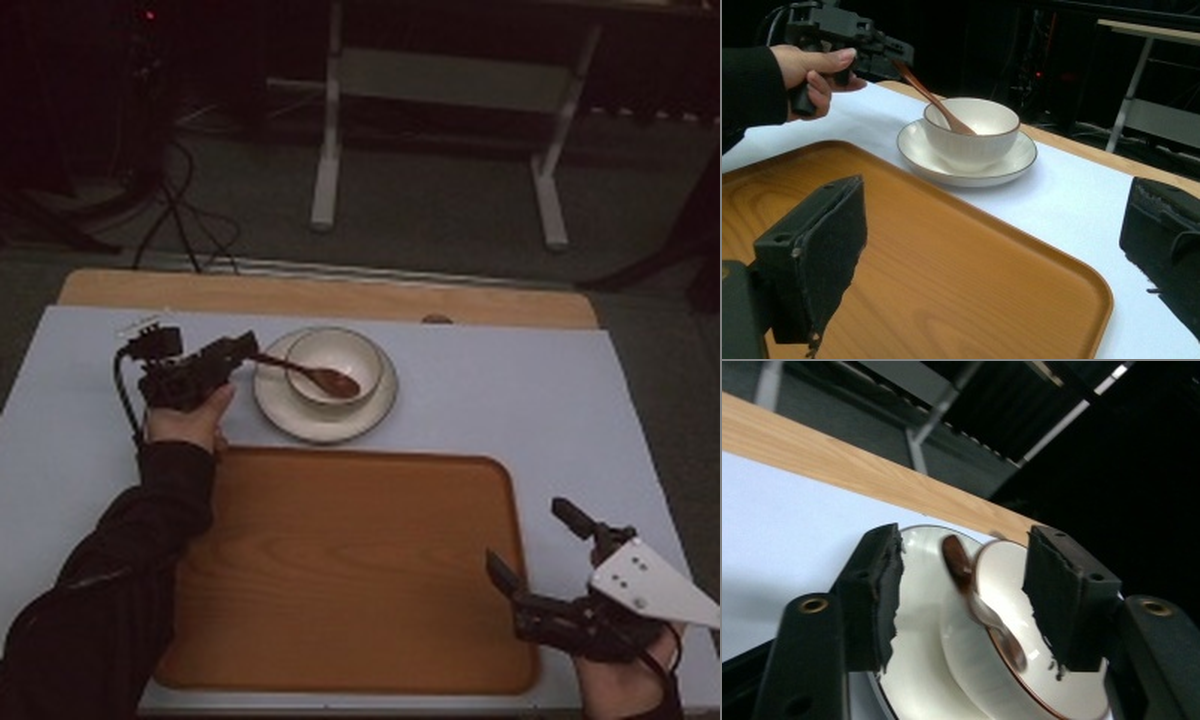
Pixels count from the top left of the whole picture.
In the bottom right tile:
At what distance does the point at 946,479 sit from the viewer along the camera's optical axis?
1801 mm

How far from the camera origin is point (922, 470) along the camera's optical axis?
64.02 inches

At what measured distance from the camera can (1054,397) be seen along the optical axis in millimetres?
2339

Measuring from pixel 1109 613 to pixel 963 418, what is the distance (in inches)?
93.40

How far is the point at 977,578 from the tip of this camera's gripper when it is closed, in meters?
0.059

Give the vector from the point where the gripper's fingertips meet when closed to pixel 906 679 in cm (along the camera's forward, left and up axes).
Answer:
(6.7, 3.1, -7.1)

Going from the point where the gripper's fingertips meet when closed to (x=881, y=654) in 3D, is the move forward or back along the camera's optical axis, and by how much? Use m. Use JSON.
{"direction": "back", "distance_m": 0.034}

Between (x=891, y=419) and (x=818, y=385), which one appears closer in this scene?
(x=818, y=385)

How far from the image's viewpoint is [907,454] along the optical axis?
5.626ft

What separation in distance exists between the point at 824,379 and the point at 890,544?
1884 mm

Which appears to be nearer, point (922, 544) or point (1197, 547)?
point (922, 544)

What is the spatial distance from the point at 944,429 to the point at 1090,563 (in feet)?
7.640

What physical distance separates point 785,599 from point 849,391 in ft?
6.076

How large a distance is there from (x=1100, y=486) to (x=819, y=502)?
1.281 metres

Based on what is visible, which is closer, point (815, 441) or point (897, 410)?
point (815, 441)

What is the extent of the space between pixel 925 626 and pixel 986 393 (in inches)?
87.56

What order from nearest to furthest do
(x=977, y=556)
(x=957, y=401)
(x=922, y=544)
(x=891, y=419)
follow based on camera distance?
(x=977, y=556) → (x=922, y=544) → (x=891, y=419) → (x=957, y=401)

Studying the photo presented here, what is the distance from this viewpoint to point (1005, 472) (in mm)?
2542

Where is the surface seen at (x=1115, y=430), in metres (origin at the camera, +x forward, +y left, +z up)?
(1.307, -0.597, 0.427)

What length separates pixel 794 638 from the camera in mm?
58

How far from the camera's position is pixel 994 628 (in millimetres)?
155

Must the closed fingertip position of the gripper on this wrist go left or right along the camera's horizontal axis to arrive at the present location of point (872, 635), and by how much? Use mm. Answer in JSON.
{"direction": "left", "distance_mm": 21}

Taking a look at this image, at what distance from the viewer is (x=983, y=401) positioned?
2222 mm

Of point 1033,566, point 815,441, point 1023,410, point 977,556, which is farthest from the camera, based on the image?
point 1023,410

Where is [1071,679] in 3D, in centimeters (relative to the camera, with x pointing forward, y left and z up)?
(21.3, -7.0, -8.8)

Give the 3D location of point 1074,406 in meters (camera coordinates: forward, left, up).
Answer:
(2.444, -0.821, 0.981)

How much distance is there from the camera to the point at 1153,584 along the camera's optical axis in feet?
3.671
